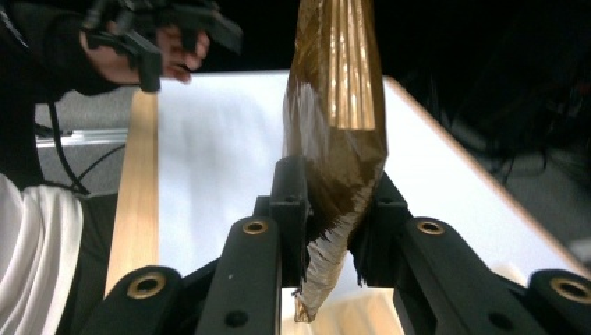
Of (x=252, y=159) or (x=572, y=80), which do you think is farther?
(x=572, y=80)

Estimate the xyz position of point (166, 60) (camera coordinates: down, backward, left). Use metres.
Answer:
(-0.127, -0.361, 0.153)

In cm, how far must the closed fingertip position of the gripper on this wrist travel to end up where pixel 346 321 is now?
19.7

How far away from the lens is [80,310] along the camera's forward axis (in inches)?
12.73

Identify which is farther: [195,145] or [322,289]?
[195,145]

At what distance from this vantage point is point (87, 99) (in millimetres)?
1555

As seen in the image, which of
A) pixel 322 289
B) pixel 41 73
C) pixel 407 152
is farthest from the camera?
pixel 407 152

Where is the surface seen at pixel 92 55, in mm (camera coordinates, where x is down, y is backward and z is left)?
(-131, -352, 237)

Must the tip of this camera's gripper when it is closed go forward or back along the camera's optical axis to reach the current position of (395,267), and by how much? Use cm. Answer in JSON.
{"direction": "back", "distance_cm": 3.4}

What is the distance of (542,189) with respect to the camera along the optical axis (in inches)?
60.50

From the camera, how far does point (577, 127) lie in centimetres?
154.6

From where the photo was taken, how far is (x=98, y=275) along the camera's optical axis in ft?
1.148

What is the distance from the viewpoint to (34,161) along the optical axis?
0.496 metres

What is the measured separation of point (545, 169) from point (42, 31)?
2115 mm

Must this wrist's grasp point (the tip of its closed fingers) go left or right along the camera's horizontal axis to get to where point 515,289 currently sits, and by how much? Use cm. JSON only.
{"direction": "right", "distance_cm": 3.7}

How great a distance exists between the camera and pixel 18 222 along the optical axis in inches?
13.55

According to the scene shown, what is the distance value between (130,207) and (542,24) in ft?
5.091

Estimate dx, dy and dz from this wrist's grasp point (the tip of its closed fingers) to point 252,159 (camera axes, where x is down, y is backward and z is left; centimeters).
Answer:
(-1.8, -35.5, 7.3)

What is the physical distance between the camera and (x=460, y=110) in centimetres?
152.5

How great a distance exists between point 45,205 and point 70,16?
0.779 feet

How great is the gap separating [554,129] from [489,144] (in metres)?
0.375

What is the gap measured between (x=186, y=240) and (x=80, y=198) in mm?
204

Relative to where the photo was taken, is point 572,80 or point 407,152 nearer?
point 407,152

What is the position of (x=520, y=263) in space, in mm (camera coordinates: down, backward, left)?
(123, -384, -289)

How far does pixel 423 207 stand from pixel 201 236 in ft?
1.006

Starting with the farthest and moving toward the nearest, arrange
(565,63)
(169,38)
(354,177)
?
(565,63), (169,38), (354,177)

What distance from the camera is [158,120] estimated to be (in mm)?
510
